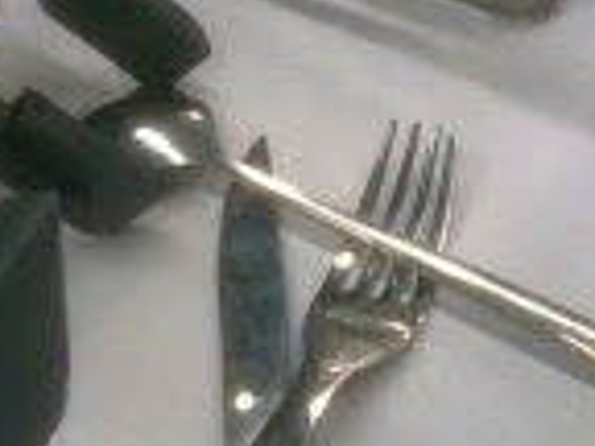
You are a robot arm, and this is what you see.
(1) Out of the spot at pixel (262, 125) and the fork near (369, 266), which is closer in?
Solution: The fork near (369, 266).
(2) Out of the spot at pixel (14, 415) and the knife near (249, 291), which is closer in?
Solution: The spot at pixel (14, 415).
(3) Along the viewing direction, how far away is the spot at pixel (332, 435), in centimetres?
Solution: Its depth is about 17.9 centimetres.
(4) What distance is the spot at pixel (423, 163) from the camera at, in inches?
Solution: It's roughly 8.6 inches from the lens.
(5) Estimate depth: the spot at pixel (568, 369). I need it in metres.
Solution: The camera is 0.179 metres from the spot at pixel (568, 369).
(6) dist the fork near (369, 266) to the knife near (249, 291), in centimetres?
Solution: About 2.7 centimetres apart.
